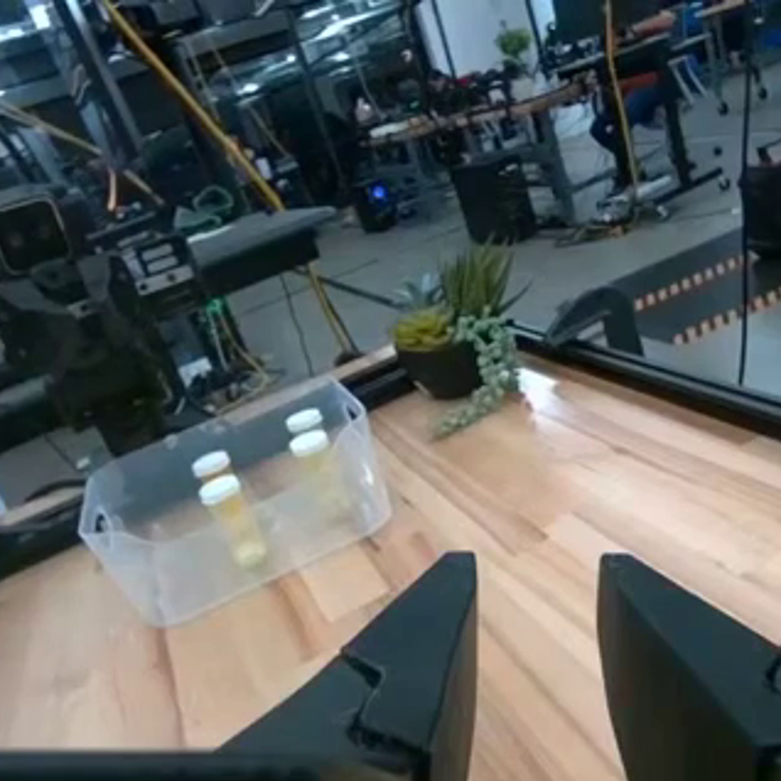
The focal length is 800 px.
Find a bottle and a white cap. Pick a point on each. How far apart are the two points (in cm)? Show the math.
Bottle: pixel (222, 499), depth ≈ 53.0 cm
White cap: pixel (310, 443), depth ≈ 55.7 cm
Difference across the image ≈ 6.5 cm
Depth difference = 55.7 − 53.0 = 2.7 cm
Distance = √(difference across the image² + depth difference²) = √(6.5² + 2.7²) = 7.0 cm
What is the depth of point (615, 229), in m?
4.531
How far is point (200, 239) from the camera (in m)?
1.365
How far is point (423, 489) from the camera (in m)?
0.587
